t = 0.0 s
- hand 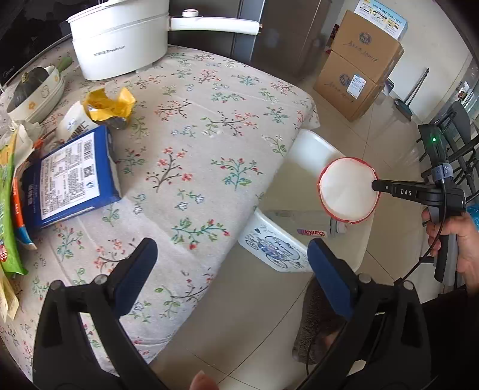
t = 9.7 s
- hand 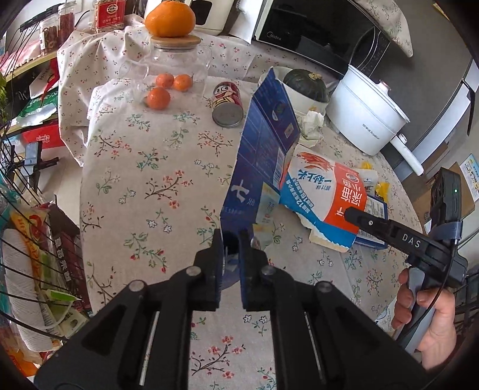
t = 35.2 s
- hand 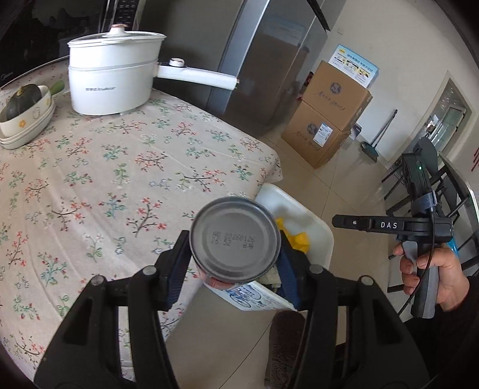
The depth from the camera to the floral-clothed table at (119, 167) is 24.8cm.
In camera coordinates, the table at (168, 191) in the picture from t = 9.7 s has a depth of 20.7cm.
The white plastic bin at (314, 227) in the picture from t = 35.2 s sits 39.8cm from the camera.
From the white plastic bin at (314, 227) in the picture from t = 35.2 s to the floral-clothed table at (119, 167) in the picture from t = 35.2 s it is 42.0cm.
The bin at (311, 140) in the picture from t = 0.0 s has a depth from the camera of 34.8cm.
